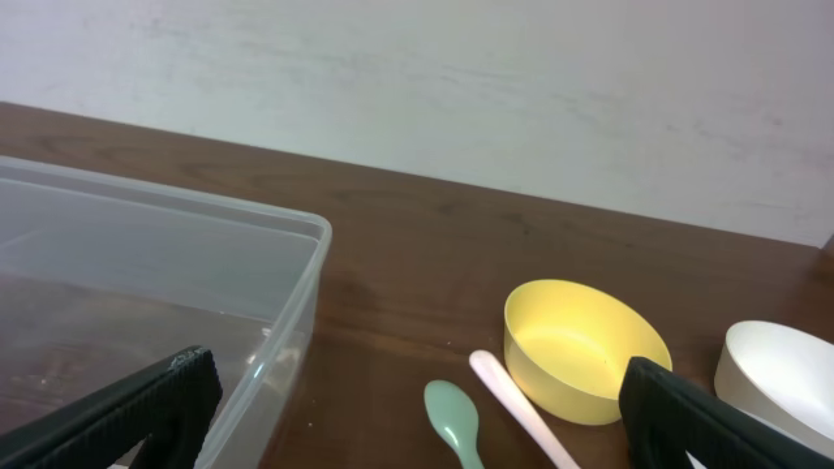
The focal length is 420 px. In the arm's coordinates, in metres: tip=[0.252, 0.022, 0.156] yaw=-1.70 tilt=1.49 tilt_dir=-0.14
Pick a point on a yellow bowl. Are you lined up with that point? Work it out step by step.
Yellow bowl: pixel (583, 351)
Where the gripper would land if it went straight down: below the image
Gap right in the image ≈ 0.155 m
Gap up in the image ≈ 0.192 m
Image right, in the arm's axes = (cos(yaw), sin(yaw)) = (cos(-1.70), sin(-1.70)) = (-0.129, -0.992)
Image up, in the arm's axes = (-sin(yaw), cos(yaw)) = (0.992, -0.129)
Move = gap right × image right + gap up × image up = 0.155 × (-0.129, -0.992) + 0.192 × (0.992, -0.129) = (0.170, -0.179) m
New position = tip + move = (0.252, 0.022) + (0.170, -0.179) = (0.422, -0.157) m
Distance to move = √(0.170² + (-0.179)²) = 0.247 m
Lined up (within 0.02 m)? 0.247 ≥ 0.02, so no
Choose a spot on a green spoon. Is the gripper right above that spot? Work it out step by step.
Green spoon: pixel (455, 420)
Where the gripper would land if it went straight down: below the image
Gap right in the image ≈ 0.042 m
Gap up in the image ≈ 0.114 m
Image right, in the arm's axes = (cos(yaw), sin(yaw)) = (cos(-1.70), sin(-1.70)) = (-0.129, -0.992)
Image up, in the arm's axes = (-sin(yaw), cos(yaw)) = (0.992, -0.129)
Move = gap right × image right + gap up × image up = 0.042 × (-0.129, -0.992) + 0.114 × (0.992, -0.129) = (0.108, -0.056) m
New position = tip + move = (0.252, 0.022) + (0.108, -0.056) = (0.360, -0.034) m
Distance to move = √(0.108² + (-0.056)²) = 0.122 m
Lined up (within 0.02 m)? 0.122 ≥ 0.02, so no
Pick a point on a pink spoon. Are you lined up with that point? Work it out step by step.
Pink spoon: pixel (523, 407)
Where the gripper would land if it went straight down: below the image
Gap right in the image ≈ 0.088 m
Gap up in the image ≈ 0.127 m
Image right, in the arm's axes = (cos(yaw), sin(yaw)) = (cos(-1.70), sin(-1.70)) = (-0.129, -0.992)
Image up, in the arm's axes = (-sin(yaw), cos(yaw)) = (0.992, -0.129)
Move = gap right × image right + gap up × image up = 0.088 × (-0.129, -0.992) + 0.127 × (0.992, -0.129) = (0.115, -0.104) m
New position = tip + move = (0.252, 0.022) + (0.115, -0.104) = (0.367, -0.082) m
Distance to move = √(0.115² + (-0.104)²) = 0.155 m
Lined up (within 0.02 m)? 0.155 ≥ 0.02, so no
